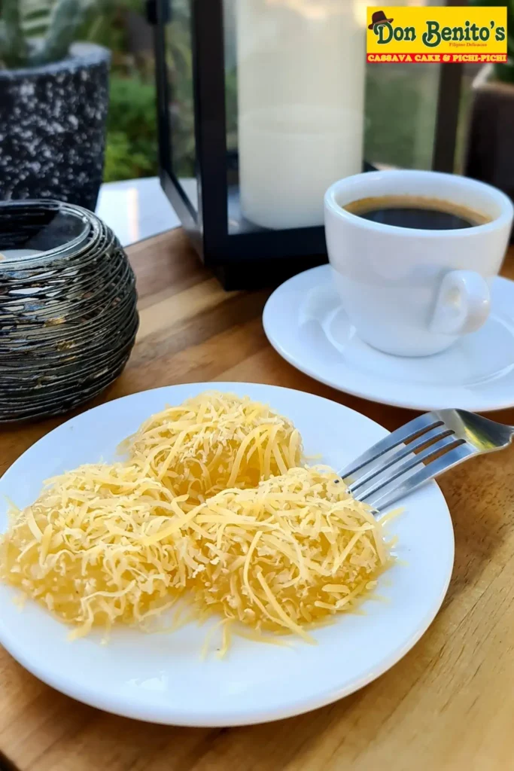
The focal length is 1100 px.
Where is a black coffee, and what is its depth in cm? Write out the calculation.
Location: (416, 212)
Endpoints: (344, 207), (488, 220)
Size in the image = √((488 − 344)² + (220 − 207)²) = 145 px
Physical size ≈ 6.7 cm
Distance = focal length × physical size / size in the image = 1100 × 6.7 / 145 = 50.8 cm
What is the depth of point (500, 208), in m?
0.48
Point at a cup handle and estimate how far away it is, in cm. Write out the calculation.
Location: (460, 303)
Endpoints: (445, 333), (477, 273)
Size in the image = √((477 − 445)² + (333 − 273)²) = 68 px
Physical size ≈ 2.9 cm
Distance = focal length × physical size / size in the image = 1100 × 2.9 / 68 = 46.9 cm
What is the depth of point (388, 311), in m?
0.48
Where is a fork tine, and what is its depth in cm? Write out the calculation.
Location: (411, 464)
Endpoints: (357, 498), (462, 439)
Size in the image = √((462 − 357)² + (498 − 439)²) = 120 px
Physical size ≈ 4.5 cm
Distance = focal length × physical size / size in the image = 1100 × 4.5 / 120 = 41.2 cm
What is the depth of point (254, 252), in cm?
54.8
